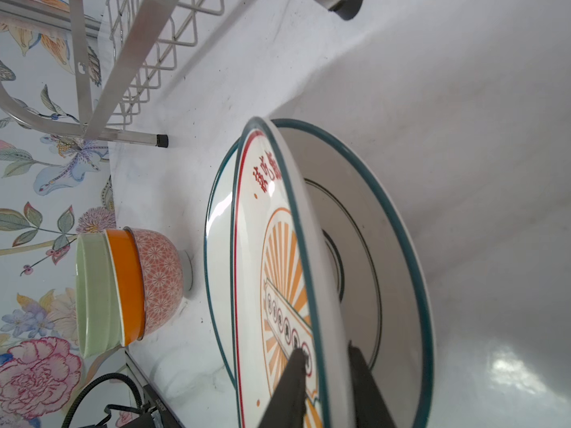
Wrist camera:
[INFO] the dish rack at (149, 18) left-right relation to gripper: left
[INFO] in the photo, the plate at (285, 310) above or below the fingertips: above
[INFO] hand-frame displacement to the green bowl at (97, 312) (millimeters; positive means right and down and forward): (-195, 96, 114)
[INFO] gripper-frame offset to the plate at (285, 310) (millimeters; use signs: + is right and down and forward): (-18, 24, 45)
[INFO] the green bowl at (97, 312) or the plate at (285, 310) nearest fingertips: plate
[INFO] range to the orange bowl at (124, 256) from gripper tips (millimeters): 250
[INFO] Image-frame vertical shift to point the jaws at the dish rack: up
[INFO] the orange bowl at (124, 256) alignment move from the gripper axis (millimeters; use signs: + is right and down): (-187, 68)
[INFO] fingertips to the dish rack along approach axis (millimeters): 90
